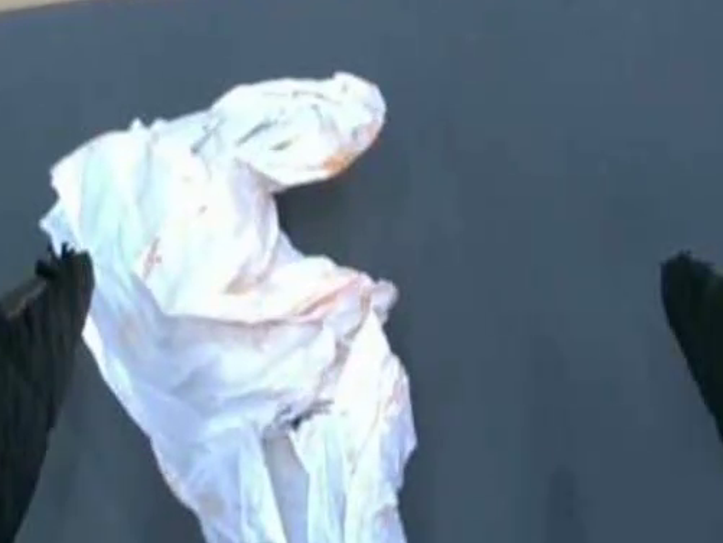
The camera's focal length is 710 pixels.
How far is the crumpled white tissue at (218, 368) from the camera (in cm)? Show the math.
Real size: about 5.4 cm
Edge pixels: (104, 379), (394, 352)
Size in the image = sqrt((394 - 104)^2 + (379 - 352)^2) = 291 px
Distance from the camera = focal length * real size / size in the image = 710 * 5.4 / 291 = 13.2 cm
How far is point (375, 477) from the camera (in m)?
0.13
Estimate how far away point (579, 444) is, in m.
0.15
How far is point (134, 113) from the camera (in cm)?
18.2
